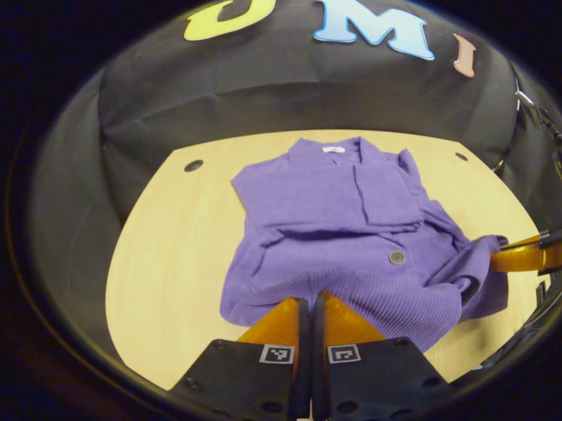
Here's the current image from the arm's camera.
Prompt: State how much farther from the camera the point at x=331, y=153 is than the light wooden table located at x=170, y=246.
Response: 127 millimeters

Prompt: How far back from the lens is the purple knit cardigan located at x=341, y=234?
Response: 274 millimeters

Prompt: What is the true 3D distance from the purple knit cardigan located at x=341, y=234 to the point at x=366, y=187?
Response: 120 millimeters

Prompt: Tell me which of the point at x=273, y=207 and the point at x=201, y=166 is more distant from the lens.
Response: the point at x=201, y=166

Prompt: what depth is the point at x=184, y=217 at
Response: 370 millimeters

Prompt: Which one is deeper in the image, the point at x=366, y=187 or the point at x=300, y=228?
Response: the point at x=366, y=187

